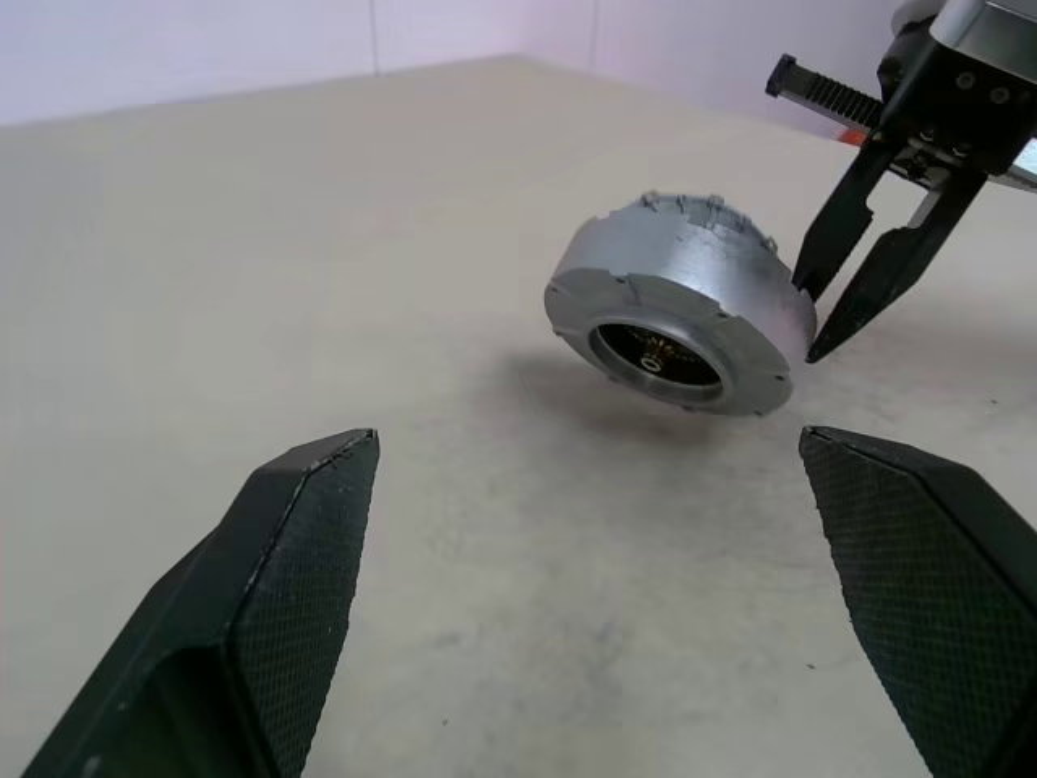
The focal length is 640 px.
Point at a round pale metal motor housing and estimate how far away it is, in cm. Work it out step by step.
Pixel: (668, 292)
Opposite edges: (570, 247), (806, 349)
Span in pixels = √((806 − 570)² + (349 − 247)²) = 257 px
Real span ≈ 8.3 cm
Depth = focal length × real span / span in pixels = 640 × 8.3 / 257 = 20.7 cm
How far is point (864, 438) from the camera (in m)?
0.09
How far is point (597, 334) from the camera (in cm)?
23.2
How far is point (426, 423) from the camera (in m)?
0.23
